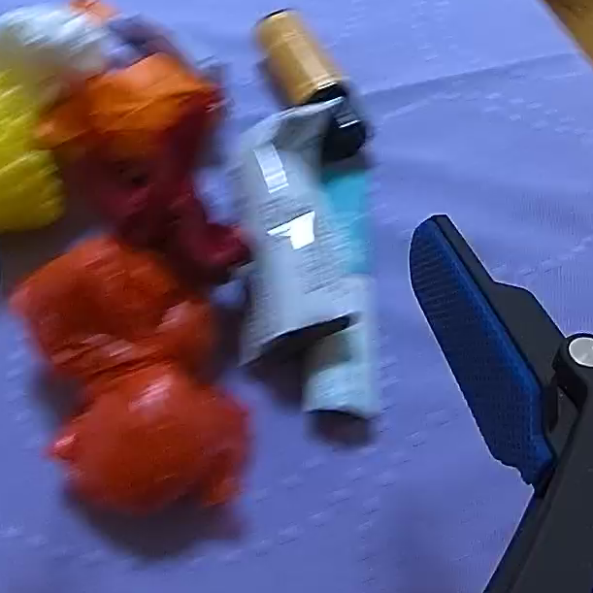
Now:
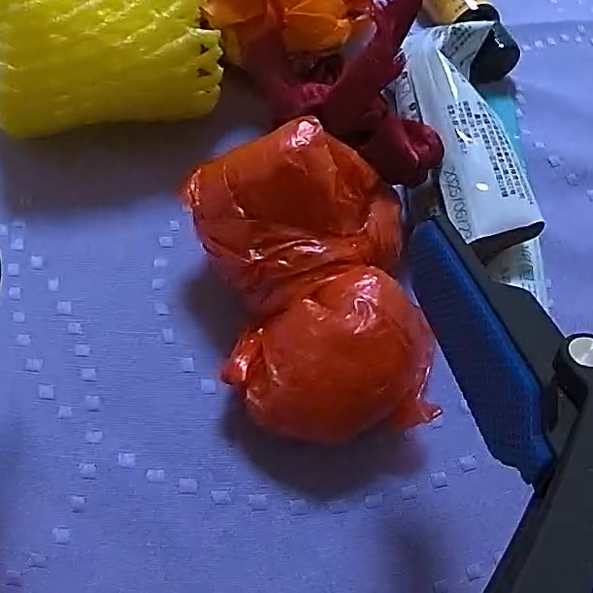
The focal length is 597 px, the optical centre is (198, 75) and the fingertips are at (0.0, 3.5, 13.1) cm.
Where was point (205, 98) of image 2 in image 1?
[48, 209]
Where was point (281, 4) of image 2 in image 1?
[102, 121]
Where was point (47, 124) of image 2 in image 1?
out of view
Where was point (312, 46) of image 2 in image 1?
[141, 153]
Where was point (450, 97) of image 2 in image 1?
[265, 195]
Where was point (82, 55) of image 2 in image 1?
out of view
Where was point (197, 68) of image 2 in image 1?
[32, 186]
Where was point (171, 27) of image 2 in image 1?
[3, 154]
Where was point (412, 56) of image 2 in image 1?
[243, 151]
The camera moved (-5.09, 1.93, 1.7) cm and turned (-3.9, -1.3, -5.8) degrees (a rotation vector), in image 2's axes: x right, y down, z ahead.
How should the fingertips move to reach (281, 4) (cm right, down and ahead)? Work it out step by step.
Match in image 1: (102, 121)
Lens distortion: small
With the camera's turn undone = (102, 121) rotated by (3.9, 1.3, 5.8) degrees = (114, 71)
Disparity in x = 114 − 281 = -167 px
Pixels from centre = 114 − 198 = -84 px
Depth = (focal length × move right − pixels from centre × move ahead) ÷ disparity = (597 × (-5.09) − (-84) × 1.7) ÷ (-167) = (-3038.73 − (-142.8)) ÷ (-167) = -2895.93 ÷ (-167) = 17.3 cm
Right of the camera = (x − centre x) × depth ÷ focal length = (281 − 198) × 17.3 ÷ 597 = 2.4 cm
Down from the camera = (y − centre y) × depth ÷ focal length = (4 − 75) × 17.3 ÷ 597 = -2.1 cm
Offset = (right, down, depth) − fingertips = (2.4, -2.1, 17.3) − (0.0, 3.5, 13.1) = (2.4, -5.6, 4.2) cm
Between the fingers? no
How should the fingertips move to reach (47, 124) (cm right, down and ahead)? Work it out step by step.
Match in image 1: out of view, so can't triangulate
Depth by eye ≈ 16.9 cm
Right of the camera = (x − centre x) × depth ÷ focal length = (47 − 198) × 16.9 ÷ 597 = -4.3 cm
Down from the camera = (y − centre y) × depth ÷ focal length = (124 − 75) × 16.9 ÷ 597 = 1.4 cm
Offset = (right, down, depth) − fingertips = (-4.3, 1.4, 16.9) − (0.0, 3.5, 13.1) = (-4.3, -2.1, 3.8) cm
Between the fingers? no
